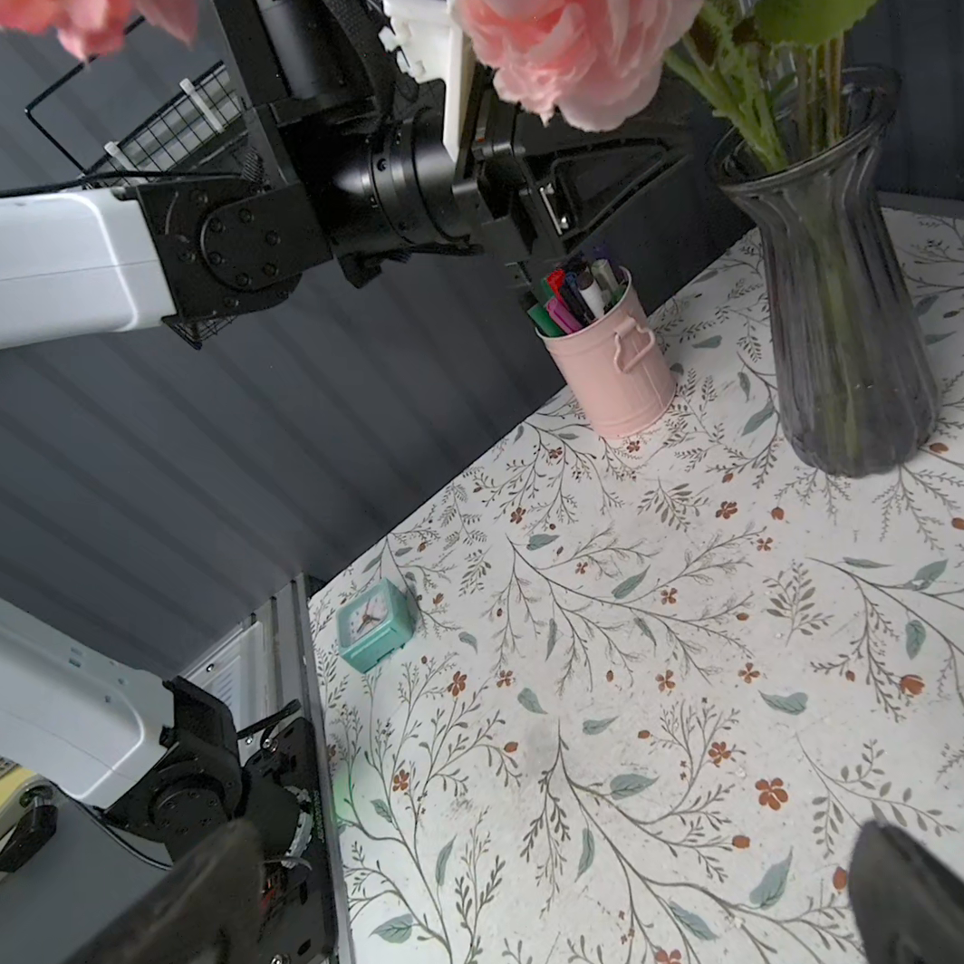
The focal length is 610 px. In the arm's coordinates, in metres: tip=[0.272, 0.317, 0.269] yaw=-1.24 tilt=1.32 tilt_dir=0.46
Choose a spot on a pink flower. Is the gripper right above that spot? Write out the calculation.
Pink flower: pixel (571, 41)
Going straight down, the gripper lands: below the picture
Gap right in the picture ≈ 0.034 m
Gap up in the picture ≈ 0.179 m
Picture right, in the arm's axes = (cos(yaw), sin(yaw)) = (cos(-1.24), sin(-1.24)) = (0.325, -0.946)
Picture up, in the arm's axes = (-sin(yaw), cos(yaw)) = (0.946, 0.325)
Move = gap right · picture right + gap up · picture up = 0.034 · (0.325, -0.946) + 0.179 · (0.946, 0.325) = (0.180, 0.026) m
Target = tip + move = (0.272, 0.317) + (0.180, 0.026) = (0.452, 0.343) m
Length of the move = √(0.180² + 0.026²) = 0.182 m
Lined up (within 0.02 m)? 0.182 ≥ 0.02, so no
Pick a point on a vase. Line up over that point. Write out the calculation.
Vase: pixel (855, 384)
Going straight down, the gripper lands: below the picture
Gap right in the picture ≈ 0.115 m
Gap up in the picture ≈ 0.297 m
Picture right, in the arm's axes = (cos(yaw), sin(yaw)) = (cos(-1.24), sin(-1.24)) = (0.325, -0.946)
Picture up, in the arm's axes = (-sin(yaw), cos(yaw)) = (0.946, 0.325)
Move = gap right · picture right + gap up · picture up = 0.115 · (0.325, -0.946) + 0.297 · (0.946, 0.325) = (0.318, -0.012) m
Target = tip + move = (0.272, 0.317) + (0.318, -0.012) = (0.590, 0.305) m
Length of the move = √(0.318² + (-0.012)²) = 0.318 m
Lined up before the move (within 0.02 m)? 0.318 ≥ 0.02, so no
